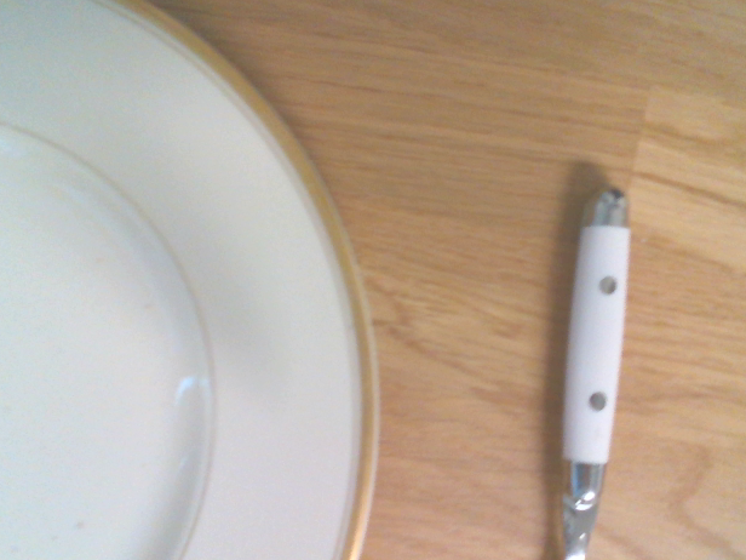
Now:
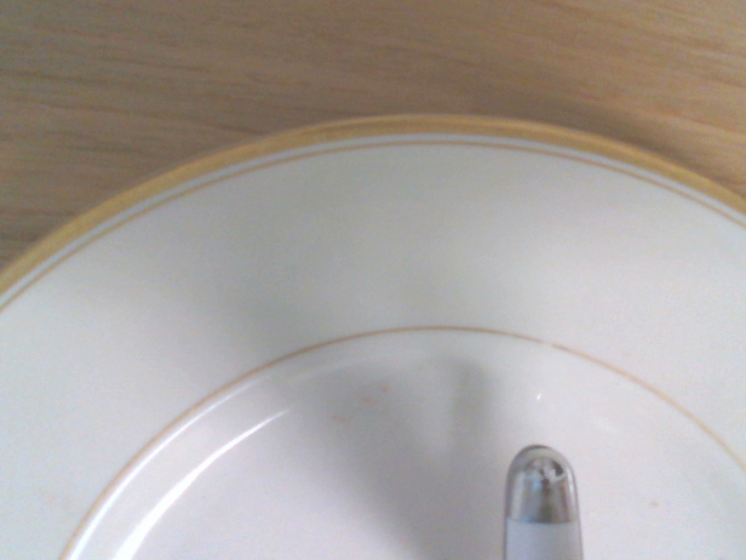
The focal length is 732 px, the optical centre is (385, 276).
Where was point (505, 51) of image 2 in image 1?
out of view
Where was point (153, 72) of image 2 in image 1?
out of view
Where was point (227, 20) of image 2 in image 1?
out of view
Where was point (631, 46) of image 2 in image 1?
out of view
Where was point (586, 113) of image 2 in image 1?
out of view
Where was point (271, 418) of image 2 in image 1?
out of view
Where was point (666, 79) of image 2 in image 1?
out of view
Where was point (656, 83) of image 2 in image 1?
out of view
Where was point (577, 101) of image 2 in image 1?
out of view
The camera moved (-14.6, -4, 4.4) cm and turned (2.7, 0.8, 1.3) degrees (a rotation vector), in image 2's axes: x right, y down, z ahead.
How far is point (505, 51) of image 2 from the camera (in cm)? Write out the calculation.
Match in image 1: out of view, so can't triangulate
Estimated depth ≈ 16.4 cm
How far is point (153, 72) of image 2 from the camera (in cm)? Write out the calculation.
Match in image 1: out of view, so can't triangulate
Estimated depth ≈ 15.9 cm
